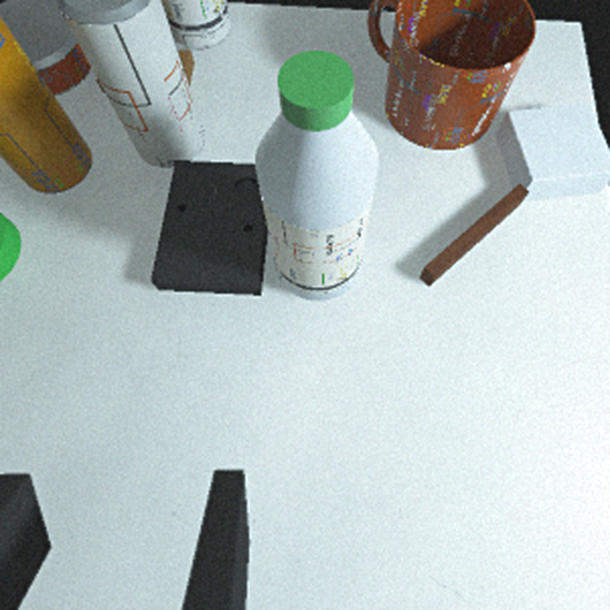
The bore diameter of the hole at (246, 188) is 0.02 m.
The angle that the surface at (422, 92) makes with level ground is 88°.
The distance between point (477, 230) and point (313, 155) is 0.17 m.
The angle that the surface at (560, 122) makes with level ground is 0°.
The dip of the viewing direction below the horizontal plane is 70°.
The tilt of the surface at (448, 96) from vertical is 1°.
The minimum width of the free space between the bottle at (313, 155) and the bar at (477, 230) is 0.04 m.
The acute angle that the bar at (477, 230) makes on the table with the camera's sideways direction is 41°.
